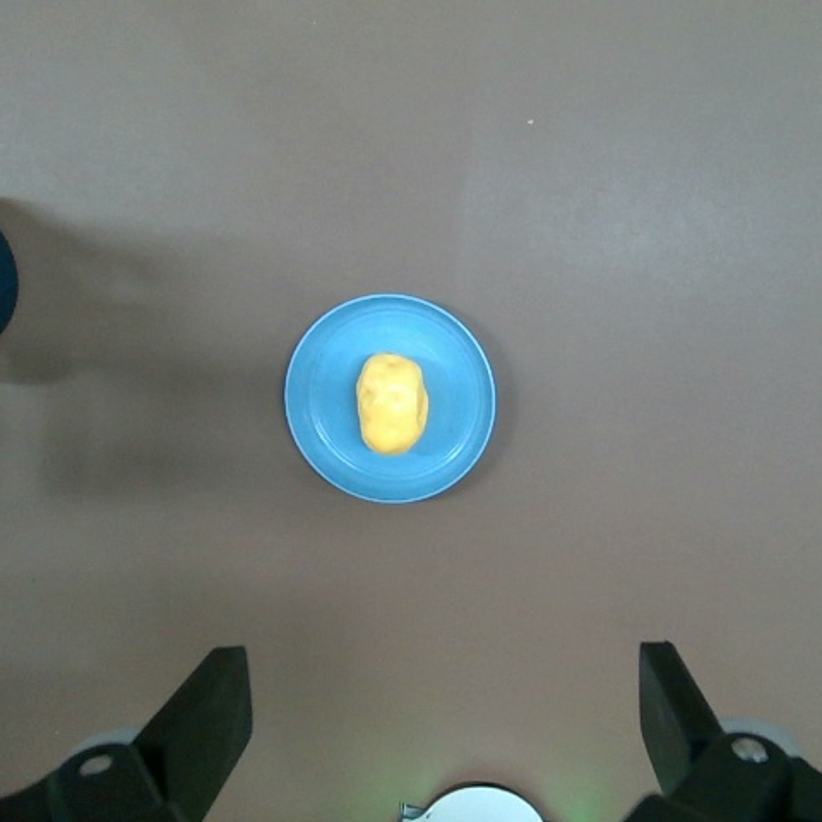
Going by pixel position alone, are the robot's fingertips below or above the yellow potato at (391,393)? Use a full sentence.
In the photo, the robot's fingertips are below the yellow potato at (391,393).
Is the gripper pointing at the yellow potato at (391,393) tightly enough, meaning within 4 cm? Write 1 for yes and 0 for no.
0
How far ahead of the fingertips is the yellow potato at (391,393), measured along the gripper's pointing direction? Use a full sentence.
The fingertips would come level with the yellow potato at (391,393) after a forward move of 16.9 in.
